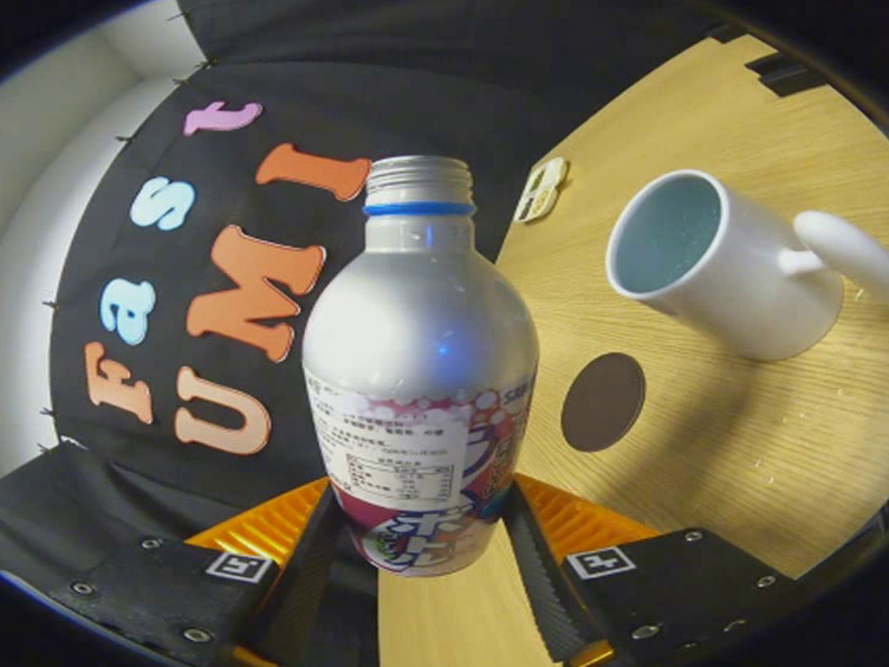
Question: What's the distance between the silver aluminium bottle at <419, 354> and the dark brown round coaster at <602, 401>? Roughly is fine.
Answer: I'd say 18 centimeters.

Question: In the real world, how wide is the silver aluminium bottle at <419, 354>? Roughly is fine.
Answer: 6 centimeters or so.

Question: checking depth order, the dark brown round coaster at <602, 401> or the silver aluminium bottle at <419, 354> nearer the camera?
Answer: The nearer one is the silver aluminium bottle.

